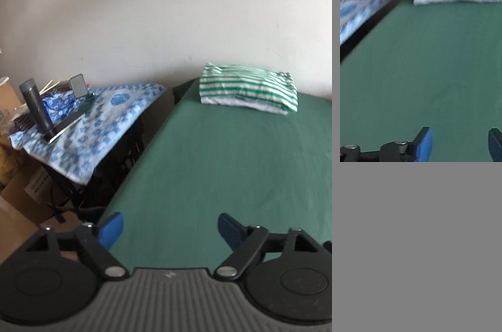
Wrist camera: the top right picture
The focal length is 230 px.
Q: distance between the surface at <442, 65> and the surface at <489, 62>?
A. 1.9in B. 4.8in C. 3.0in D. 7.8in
C. 3.0in
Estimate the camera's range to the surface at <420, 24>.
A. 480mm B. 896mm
A. 480mm
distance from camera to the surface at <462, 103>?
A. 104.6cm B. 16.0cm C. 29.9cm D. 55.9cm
C. 29.9cm
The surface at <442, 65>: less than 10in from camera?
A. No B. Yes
A. No
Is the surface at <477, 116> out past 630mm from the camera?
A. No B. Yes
A. No
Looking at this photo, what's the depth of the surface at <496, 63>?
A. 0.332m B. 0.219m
A. 0.332m
